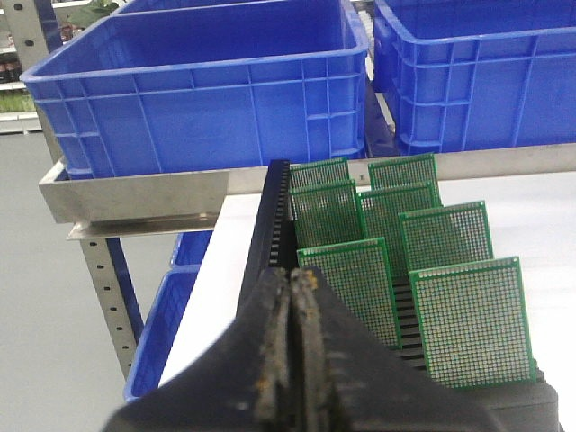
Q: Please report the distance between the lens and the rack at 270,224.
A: 12.8 inches
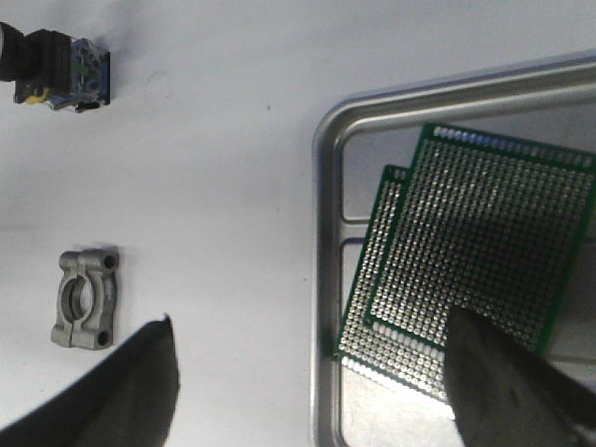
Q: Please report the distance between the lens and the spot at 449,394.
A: 4.5 inches
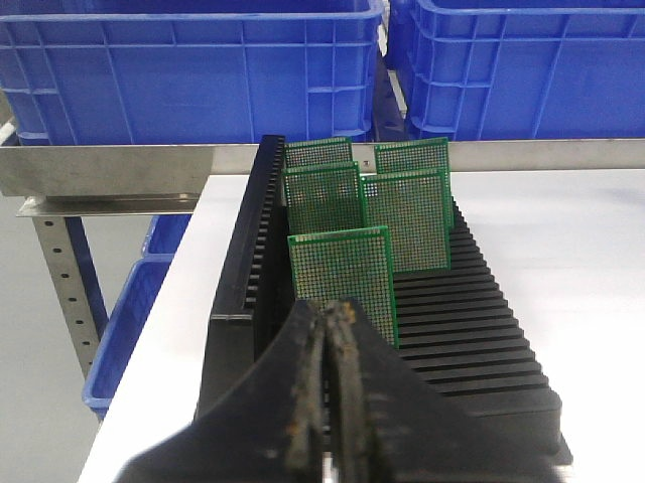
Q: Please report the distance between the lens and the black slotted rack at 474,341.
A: 11.8 inches
